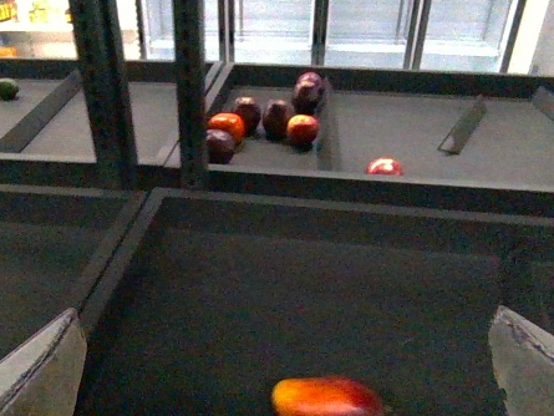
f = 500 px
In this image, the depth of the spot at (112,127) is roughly 80 centimeters.
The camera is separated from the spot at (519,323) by 10 centimeters.
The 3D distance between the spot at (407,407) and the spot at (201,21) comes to 61 centimeters.
